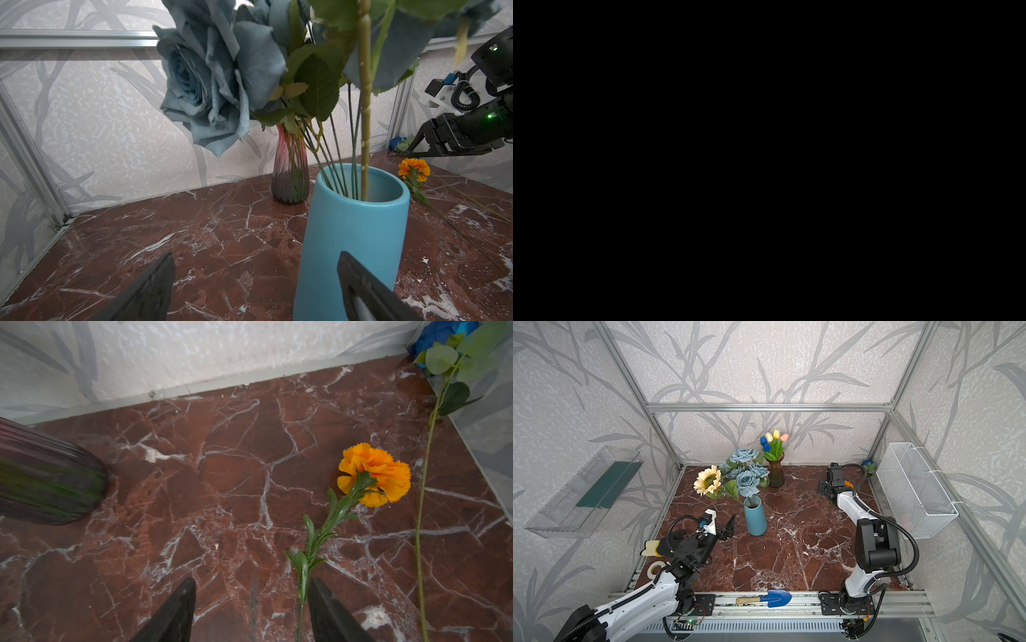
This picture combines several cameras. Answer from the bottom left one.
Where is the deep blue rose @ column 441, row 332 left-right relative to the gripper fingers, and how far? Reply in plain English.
Should be 27 cm right.
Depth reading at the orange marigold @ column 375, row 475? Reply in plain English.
Depth: 20 cm.
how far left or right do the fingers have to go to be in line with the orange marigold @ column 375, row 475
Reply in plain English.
Around 14 cm right.
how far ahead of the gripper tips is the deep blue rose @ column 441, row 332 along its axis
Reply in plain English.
About 26 cm, forward only.
